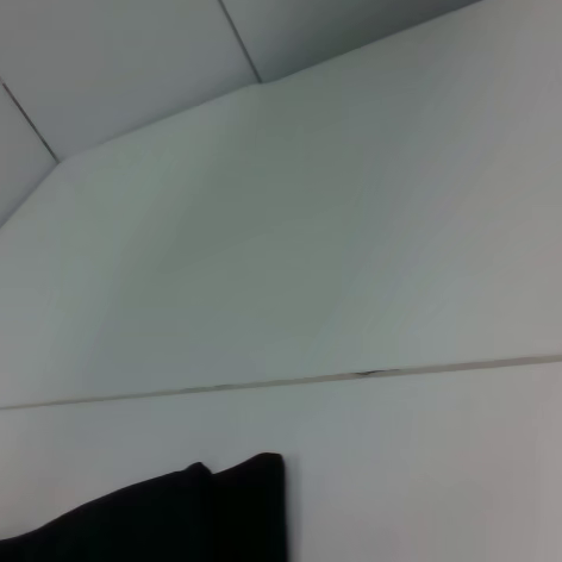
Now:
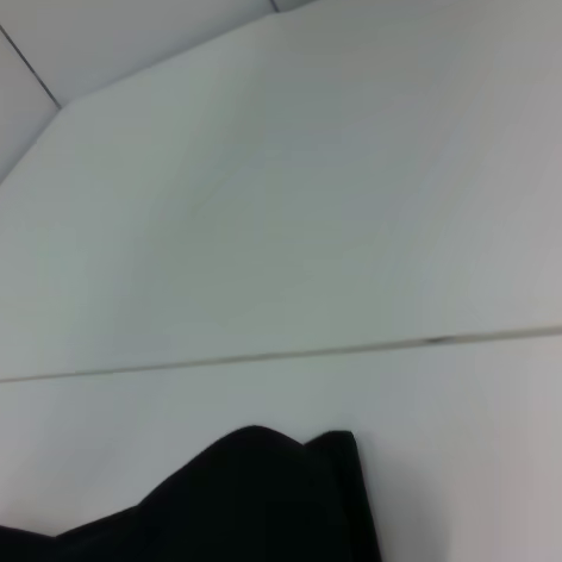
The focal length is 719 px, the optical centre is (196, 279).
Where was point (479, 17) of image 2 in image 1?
[429, 95]
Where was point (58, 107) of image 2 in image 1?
[57, 162]
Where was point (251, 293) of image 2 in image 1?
[213, 333]
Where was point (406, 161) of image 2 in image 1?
[355, 220]
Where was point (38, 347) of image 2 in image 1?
[20, 379]
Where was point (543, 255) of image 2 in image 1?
[457, 303]
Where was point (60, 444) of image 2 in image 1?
[33, 466]
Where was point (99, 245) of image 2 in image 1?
[83, 288]
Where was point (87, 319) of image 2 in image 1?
[67, 355]
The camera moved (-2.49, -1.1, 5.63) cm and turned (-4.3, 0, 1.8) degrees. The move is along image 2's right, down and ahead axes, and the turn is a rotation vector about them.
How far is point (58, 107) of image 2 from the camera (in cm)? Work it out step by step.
Same point in image 1: (57, 162)
Lens distortion: small
With the camera's turn undone = (57, 162) rotated by (4.3, 0, -1.8) degrees = (50, 110)
Shift in x = 50 - 58 = -8 px, too small to triangulate
Estimated depth ≈ 113.8 cm
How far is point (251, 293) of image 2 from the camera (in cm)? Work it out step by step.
Same point in image 1: (213, 333)
Lens distortion: small
With the camera's turn undone = (213, 333) rotated by (4.3, 0, -1.8) degrees = (214, 278)
Shift in x = 214 - 251 = -37 px
Pixels from centre = 214 - 196 = 18 px
Depth = (focal length · move right - pixels from centre · move ahead) / shift = (719 · (-2.49) - 18 · 5.63) / (-37) = (-1790.31 - 101.34) / (-37) = -1891.65 / (-37) = 51.1 cm
